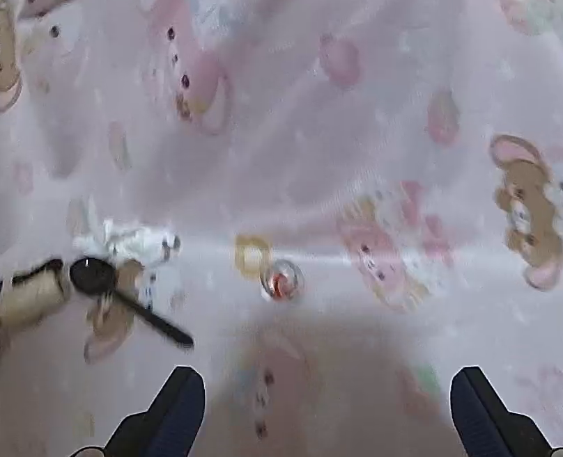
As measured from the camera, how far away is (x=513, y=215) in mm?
225

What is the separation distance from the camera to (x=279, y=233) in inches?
10.15

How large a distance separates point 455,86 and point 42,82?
257mm

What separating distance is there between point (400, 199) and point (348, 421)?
12.0cm

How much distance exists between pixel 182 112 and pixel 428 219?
5.85 inches

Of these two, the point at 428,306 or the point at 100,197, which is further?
the point at 100,197

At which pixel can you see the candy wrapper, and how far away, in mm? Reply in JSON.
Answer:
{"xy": [283, 278], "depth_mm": 252}

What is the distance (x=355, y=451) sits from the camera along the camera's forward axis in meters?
0.161

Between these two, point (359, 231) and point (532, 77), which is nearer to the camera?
point (532, 77)

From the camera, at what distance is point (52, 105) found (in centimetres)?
25.7

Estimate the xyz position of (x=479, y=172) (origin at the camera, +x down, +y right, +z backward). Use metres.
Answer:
(-0.033, 0.111, -0.222)

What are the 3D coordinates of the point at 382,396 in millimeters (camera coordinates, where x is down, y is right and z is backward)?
(77, 46, -182)

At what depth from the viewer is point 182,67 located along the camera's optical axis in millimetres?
208

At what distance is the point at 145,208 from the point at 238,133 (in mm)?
89

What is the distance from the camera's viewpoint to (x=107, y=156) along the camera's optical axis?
264 mm

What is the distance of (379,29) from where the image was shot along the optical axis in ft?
0.590

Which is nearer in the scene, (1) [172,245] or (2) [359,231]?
(2) [359,231]

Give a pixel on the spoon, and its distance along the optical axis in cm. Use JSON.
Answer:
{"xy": [127, 295], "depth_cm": 25.3}

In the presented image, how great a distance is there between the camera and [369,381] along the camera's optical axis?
0.189m
